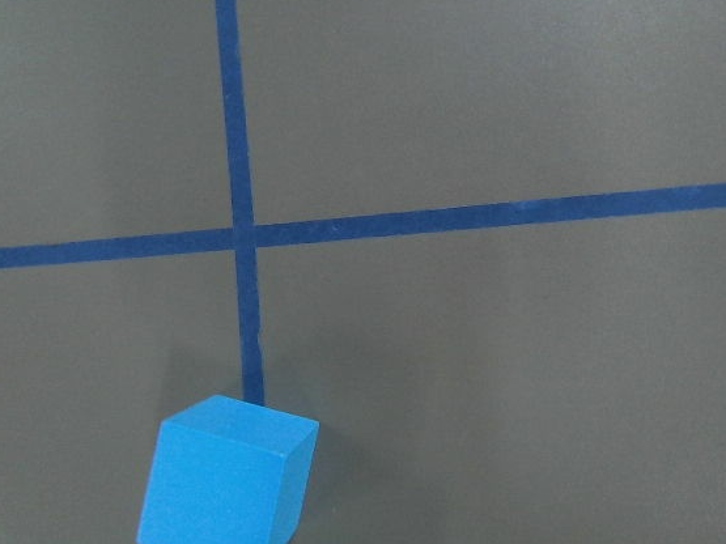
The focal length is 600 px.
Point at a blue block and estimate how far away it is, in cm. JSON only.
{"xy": [230, 470], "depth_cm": 21.8}
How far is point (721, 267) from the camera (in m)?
0.24
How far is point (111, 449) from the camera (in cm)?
27.9
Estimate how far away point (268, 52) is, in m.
0.28
